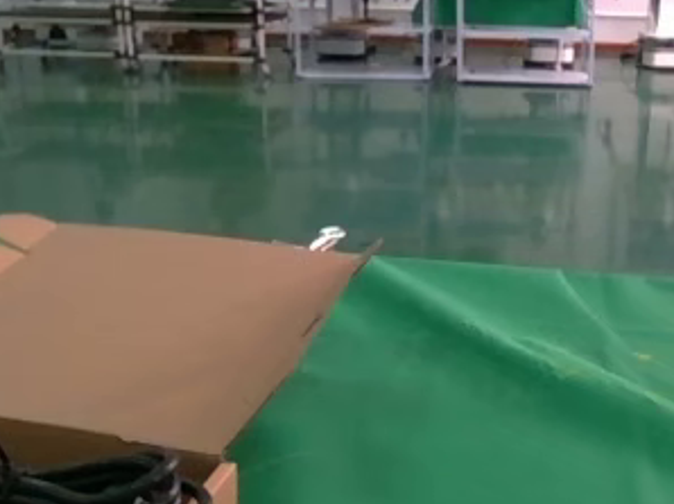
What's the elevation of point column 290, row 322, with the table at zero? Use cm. 7.0
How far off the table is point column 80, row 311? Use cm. 6.6
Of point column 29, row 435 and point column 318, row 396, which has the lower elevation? point column 318, row 396
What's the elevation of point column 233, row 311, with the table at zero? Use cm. 7.0
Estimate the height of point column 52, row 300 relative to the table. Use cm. 6.6
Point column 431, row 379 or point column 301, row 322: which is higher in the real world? point column 301, row 322
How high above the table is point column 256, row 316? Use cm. 7.0
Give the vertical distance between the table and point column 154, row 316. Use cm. 6.7
